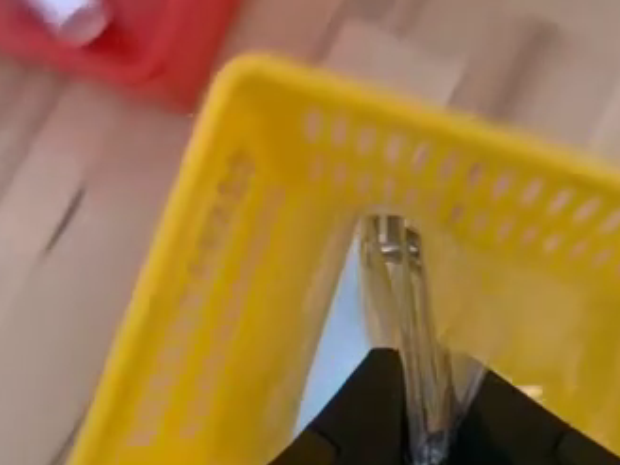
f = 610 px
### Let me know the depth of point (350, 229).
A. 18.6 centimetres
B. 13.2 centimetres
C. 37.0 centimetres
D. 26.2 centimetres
A

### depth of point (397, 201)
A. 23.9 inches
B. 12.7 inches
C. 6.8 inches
C

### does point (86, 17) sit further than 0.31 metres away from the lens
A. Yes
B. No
B

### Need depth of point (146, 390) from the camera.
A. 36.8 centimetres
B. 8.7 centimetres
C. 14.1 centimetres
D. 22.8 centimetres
C

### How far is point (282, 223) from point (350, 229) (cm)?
2.0 centimetres

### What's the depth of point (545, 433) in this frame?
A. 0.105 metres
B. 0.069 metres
B

